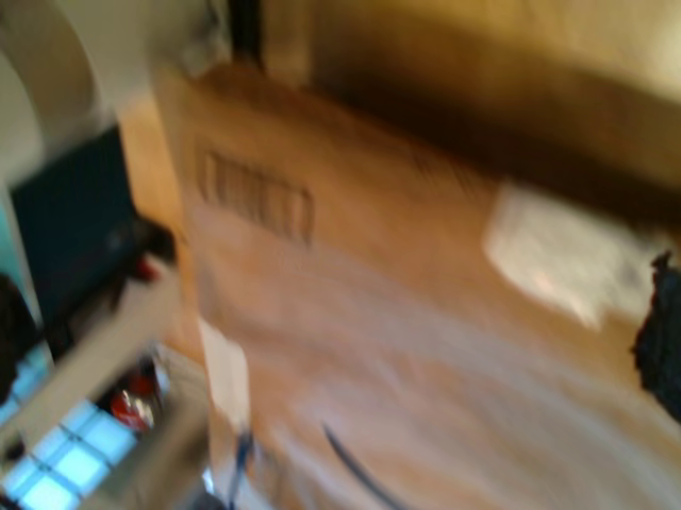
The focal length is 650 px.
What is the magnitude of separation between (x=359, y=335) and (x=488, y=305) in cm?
10.4

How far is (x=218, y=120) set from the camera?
0.36 m

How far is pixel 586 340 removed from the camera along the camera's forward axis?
1.043 ft

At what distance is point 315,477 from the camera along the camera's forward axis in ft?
1.94

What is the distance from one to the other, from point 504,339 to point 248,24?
25.8 cm

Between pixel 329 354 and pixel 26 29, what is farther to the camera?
pixel 329 354

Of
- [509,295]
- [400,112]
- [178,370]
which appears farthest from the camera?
[178,370]

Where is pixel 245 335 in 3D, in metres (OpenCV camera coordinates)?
(-0.070, 0.057, 0.487)

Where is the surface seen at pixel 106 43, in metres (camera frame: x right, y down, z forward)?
(-0.126, -0.118, 0.357)

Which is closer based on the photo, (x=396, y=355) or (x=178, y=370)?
(x=396, y=355)

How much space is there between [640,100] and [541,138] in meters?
0.06

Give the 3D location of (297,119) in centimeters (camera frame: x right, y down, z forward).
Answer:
(-2.2, -7.4, 34.3)

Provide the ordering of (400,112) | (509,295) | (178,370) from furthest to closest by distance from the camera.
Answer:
(178,370)
(400,112)
(509,295)

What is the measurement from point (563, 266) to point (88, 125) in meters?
0.26

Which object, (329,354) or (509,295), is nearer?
(509,295)

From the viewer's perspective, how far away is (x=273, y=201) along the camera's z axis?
370 mm

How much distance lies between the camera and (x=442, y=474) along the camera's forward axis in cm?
47.3

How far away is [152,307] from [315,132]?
33.9 cm

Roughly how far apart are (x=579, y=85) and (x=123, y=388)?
624mm

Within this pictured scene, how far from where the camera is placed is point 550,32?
0.34 meters

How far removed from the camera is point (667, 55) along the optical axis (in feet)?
1.03

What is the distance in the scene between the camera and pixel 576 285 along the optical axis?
0.30 metres

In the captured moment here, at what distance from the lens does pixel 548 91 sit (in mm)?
351
